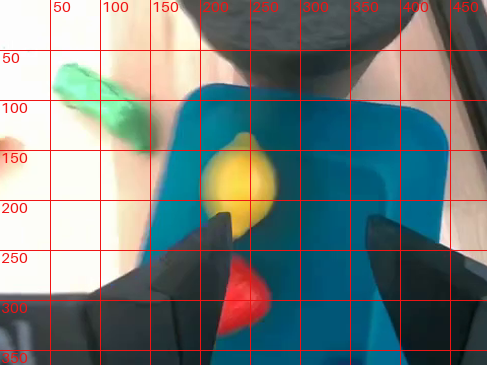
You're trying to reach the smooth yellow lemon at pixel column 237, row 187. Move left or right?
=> Left
